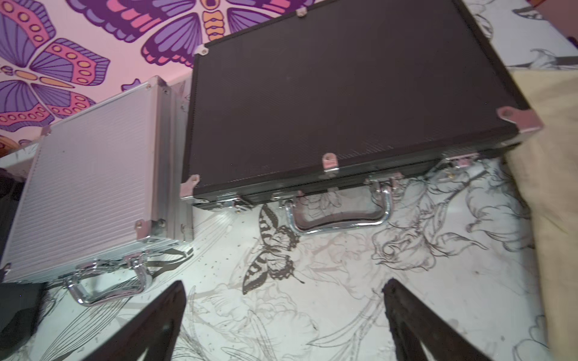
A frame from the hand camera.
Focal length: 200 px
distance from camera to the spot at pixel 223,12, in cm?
31.5 centimetres

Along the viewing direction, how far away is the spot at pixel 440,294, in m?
0.173 metres

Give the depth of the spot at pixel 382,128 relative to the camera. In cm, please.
17.1 centimetres

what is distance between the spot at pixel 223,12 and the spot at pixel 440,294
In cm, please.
42.6 centimetres

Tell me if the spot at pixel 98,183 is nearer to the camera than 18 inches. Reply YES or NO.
YES

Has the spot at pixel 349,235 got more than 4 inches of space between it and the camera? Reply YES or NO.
YES

